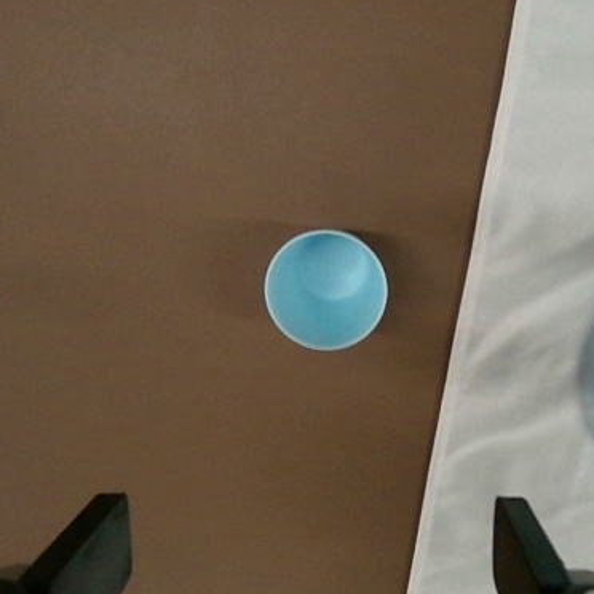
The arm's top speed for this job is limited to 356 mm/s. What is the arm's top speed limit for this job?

The arm's top speed is limited to 356 mm/s.

As viewed from the wrist camera, by how much is the blue cup at <326, 291> above or below the gripper's line?

Looks like 40 millimeters up.

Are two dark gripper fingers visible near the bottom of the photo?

Yes, both are visible

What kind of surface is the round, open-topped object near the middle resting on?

A plain brown surface

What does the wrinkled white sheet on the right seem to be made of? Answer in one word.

Fabric

